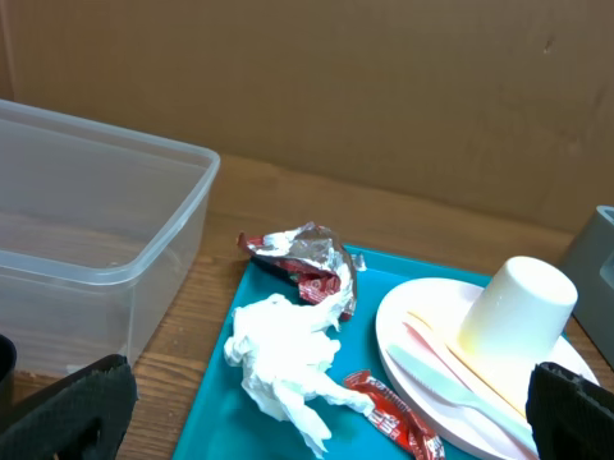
How far off are the gripper fingertips from the pale plate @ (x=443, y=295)? Answer: 31.8 cm
